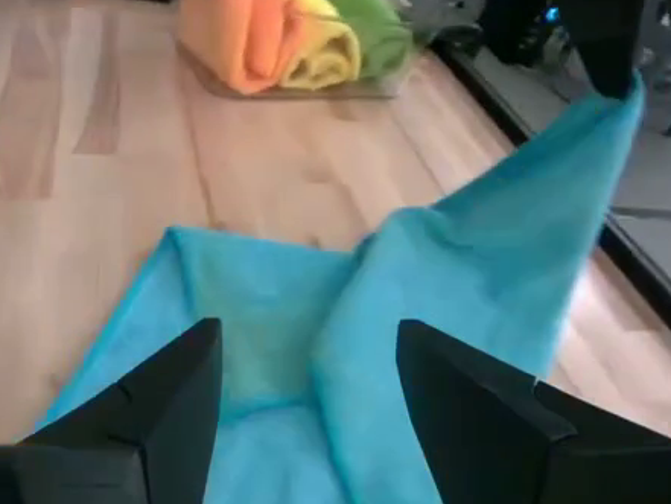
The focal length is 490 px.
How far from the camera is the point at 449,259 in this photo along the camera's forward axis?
343mm

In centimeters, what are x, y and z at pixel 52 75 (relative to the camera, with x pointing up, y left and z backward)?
(14.5, 23.1, -37.8)

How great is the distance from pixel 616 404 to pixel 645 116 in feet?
12.563

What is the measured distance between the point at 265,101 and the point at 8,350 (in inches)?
12.60

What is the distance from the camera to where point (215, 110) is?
16.57 inches

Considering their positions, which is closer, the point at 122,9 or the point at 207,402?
the point at 207,402

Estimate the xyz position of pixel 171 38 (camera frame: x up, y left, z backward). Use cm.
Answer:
(21.6, 16.7, -48.4)

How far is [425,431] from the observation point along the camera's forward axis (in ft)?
0.314

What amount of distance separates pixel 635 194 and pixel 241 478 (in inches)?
119.46

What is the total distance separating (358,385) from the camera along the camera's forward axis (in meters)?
0.263

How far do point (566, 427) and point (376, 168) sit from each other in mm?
385

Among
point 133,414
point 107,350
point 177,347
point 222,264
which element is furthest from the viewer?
point 222,264

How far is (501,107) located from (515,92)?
2944 mm

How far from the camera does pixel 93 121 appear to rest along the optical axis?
35.6 centimetres

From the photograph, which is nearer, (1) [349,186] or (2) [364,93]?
(1) [349,186]

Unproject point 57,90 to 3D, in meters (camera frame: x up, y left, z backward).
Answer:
(0.128, 0.220, -0.367)

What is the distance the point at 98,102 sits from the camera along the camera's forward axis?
14.73 inches

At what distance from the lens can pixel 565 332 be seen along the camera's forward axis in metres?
0.362

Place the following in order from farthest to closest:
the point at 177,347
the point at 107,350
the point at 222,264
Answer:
1. the point at 222,264
2. the point at 107,350
3. the point at 177,347

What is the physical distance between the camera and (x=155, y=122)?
0.381 metres

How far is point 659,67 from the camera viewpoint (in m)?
3.226

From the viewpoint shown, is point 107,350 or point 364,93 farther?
point 364,93

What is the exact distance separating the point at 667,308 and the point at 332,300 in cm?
28.5
